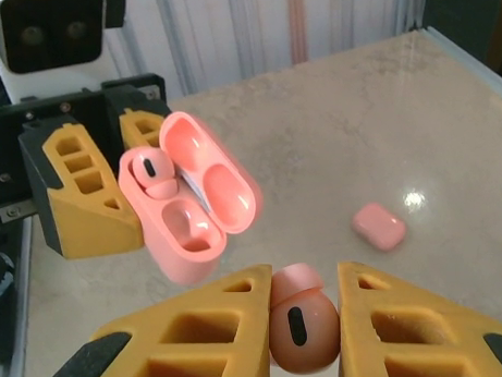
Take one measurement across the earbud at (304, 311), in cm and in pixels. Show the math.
True size ≈ 2.1 cm
Endpoints: (304, 264), (304, 373)
Apparent size = 373 - 264 = 109 px
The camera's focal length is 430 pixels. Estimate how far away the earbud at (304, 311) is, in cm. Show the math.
Depth = focal length × true size / apparent size = 430 × 2.1 / 109 = 8.3 cm
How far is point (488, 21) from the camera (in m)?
2.50
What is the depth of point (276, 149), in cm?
62.9
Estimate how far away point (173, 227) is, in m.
0.17
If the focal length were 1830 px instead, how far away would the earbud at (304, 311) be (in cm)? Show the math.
Depth = focal length × true size / apparent size = 1830 × 2.1 / 109 = 35.3 cm
